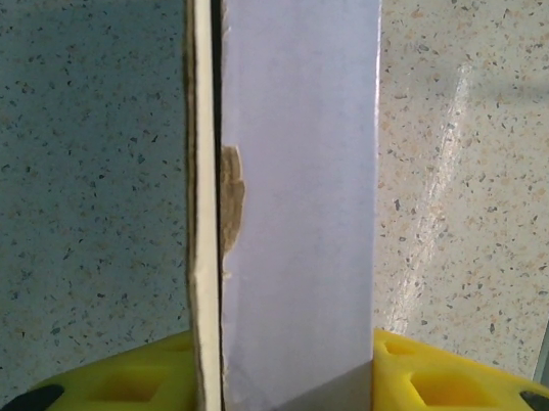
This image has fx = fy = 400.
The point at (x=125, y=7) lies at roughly 19cm from the camera.
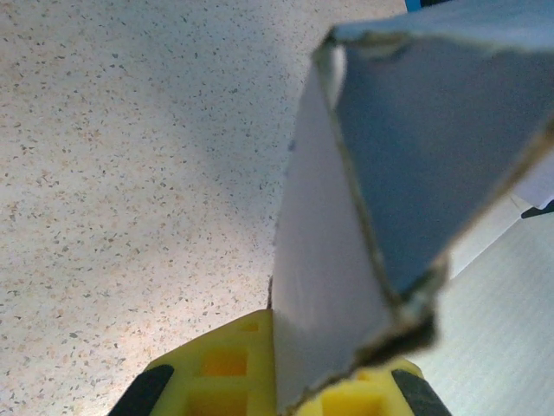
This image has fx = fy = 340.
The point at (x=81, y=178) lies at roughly 24cm from the camera.
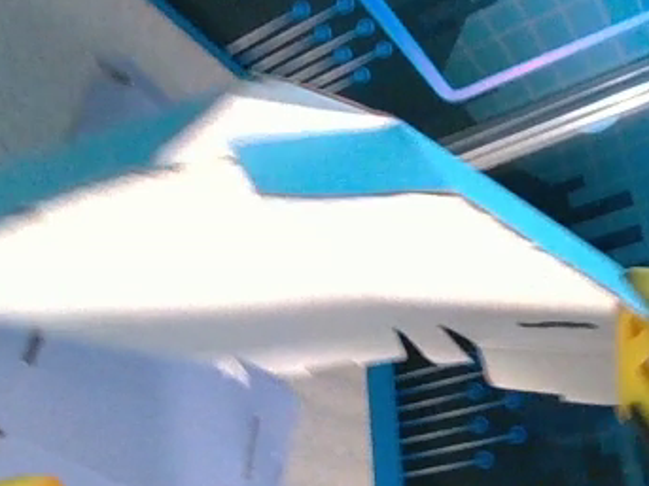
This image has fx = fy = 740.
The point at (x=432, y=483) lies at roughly 77cm from the camera.
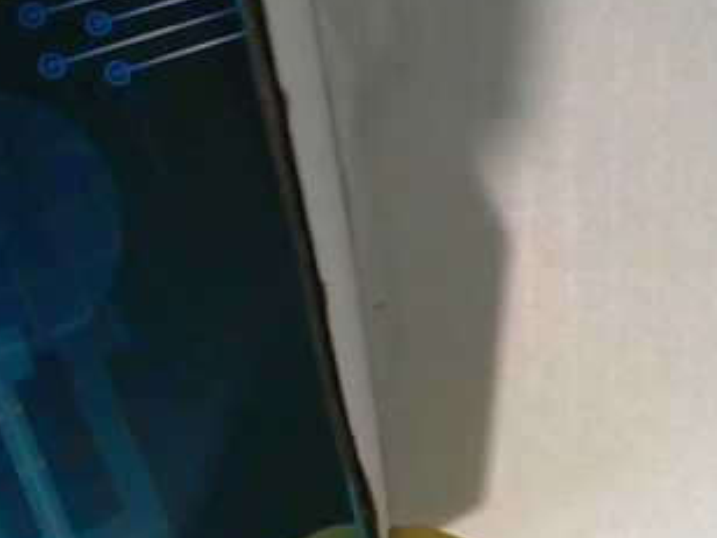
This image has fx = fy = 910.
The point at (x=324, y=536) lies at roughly 9cm from the camera.
